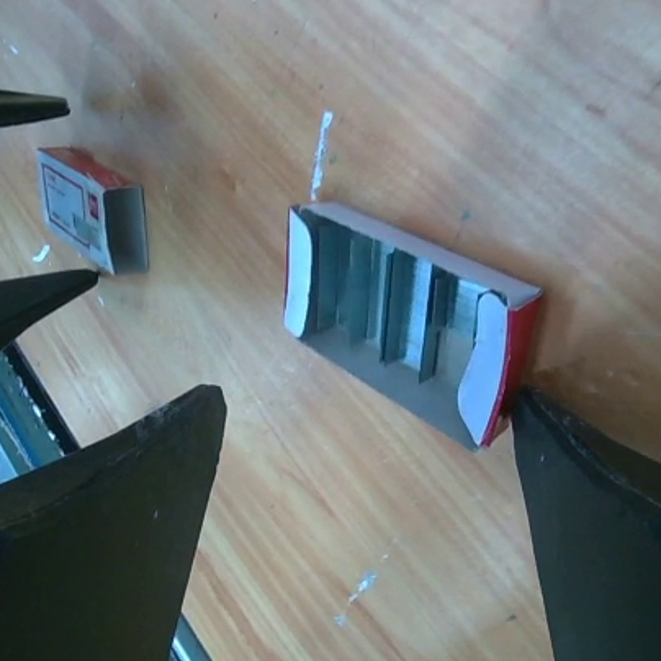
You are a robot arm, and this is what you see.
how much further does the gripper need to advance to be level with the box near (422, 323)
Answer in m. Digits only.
0.018

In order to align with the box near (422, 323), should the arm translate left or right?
right

